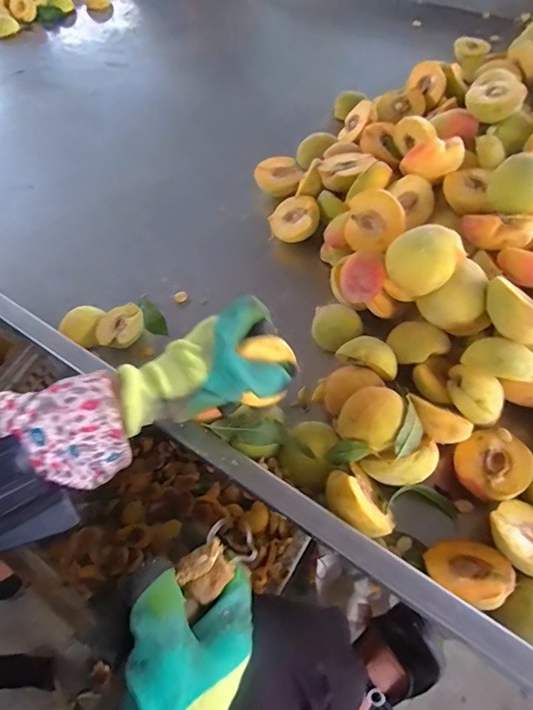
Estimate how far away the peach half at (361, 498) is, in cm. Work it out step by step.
Edges: (334, 469), (377, 538)
Actual span ≈ 6.7 cm
Span in the image = √((377 - 334)² + (538 - 469)²) = 81 px
Focal length ≈ 430 px
Distance from the camera = focal length × actual span / span in the image = 430 × 6.7 / 81 = 35.6 cm
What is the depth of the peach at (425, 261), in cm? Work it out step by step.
Edges: (388, 277), (462, 240)
Actual span ≈ 8.0 cm
Span in the image = √((462 - 388)² + (277 - 240)²) = 83 px
Distance from the camera = focal length × actual span / span in the image = 430 × 8.0 / 83 = 41.4 cm
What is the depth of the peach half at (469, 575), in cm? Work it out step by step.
Edges: (430, 547), (507, 598)
Actual span ≈ 7.2 cm
Span in the image = √((507 - 430)² + (598 - 547)²) = 92 px
Distance from the camera = focal length × actual span / span in the image = 430 × 7.2 / 92 = 33.7 cm
